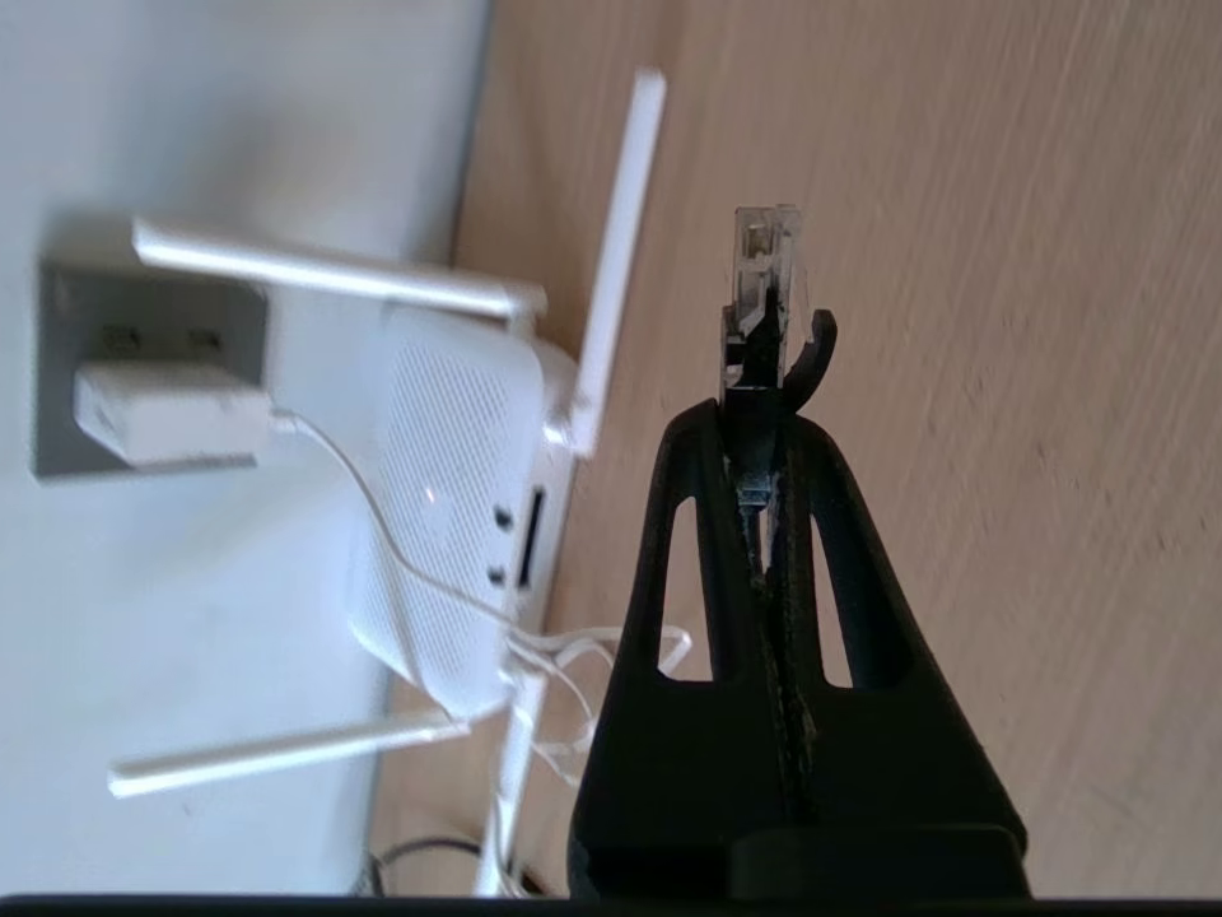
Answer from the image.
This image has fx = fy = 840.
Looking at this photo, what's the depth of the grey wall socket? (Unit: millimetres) 325
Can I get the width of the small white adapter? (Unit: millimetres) 44
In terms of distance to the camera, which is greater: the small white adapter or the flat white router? flat white router
